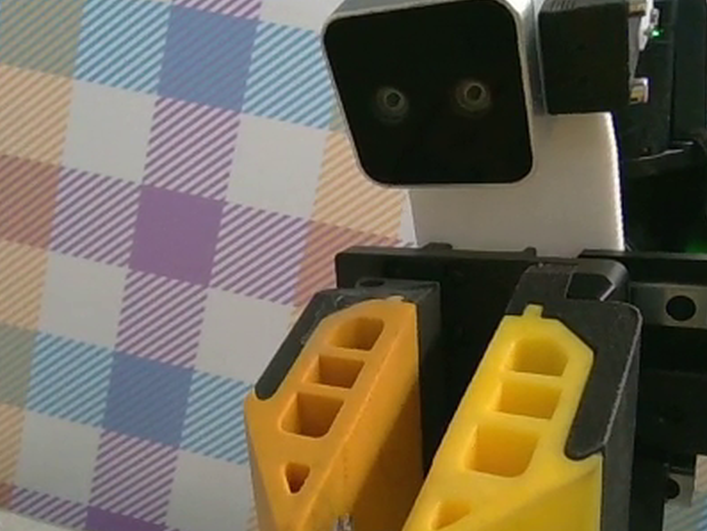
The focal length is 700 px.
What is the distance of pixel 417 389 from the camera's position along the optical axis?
0.148 meters

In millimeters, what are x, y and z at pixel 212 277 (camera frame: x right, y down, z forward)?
(-143, 12, 711)

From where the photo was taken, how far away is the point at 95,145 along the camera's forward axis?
71.2cm

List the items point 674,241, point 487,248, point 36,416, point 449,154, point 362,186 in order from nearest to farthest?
point 449,154
point 487,248
point 674,241
point 362,186
point 36,416

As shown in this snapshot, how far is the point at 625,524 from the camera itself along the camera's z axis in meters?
0.124

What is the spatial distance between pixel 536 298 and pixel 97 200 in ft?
2.137

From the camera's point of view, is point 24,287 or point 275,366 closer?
point 275,366

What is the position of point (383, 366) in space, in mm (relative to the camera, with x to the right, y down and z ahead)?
(6, 19, 134)

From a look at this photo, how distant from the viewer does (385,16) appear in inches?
5.44

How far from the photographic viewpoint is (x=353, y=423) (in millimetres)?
123

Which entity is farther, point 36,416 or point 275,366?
point 36,416

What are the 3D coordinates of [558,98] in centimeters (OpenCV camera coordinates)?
(4.1, -3.3, 14.3)

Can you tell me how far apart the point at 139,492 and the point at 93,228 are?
0.934 feet

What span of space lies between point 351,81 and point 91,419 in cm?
67.8

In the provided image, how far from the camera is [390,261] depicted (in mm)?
170

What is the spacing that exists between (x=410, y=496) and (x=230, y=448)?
0.608m

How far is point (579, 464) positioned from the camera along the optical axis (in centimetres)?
10.7

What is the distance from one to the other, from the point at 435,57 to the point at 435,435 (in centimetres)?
8.3

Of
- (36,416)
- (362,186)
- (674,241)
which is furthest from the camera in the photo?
(36,416)

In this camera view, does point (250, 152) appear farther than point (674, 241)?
Yes

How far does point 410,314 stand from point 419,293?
11mm

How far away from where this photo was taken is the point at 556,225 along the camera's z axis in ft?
0.536

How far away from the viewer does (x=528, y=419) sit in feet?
0.382
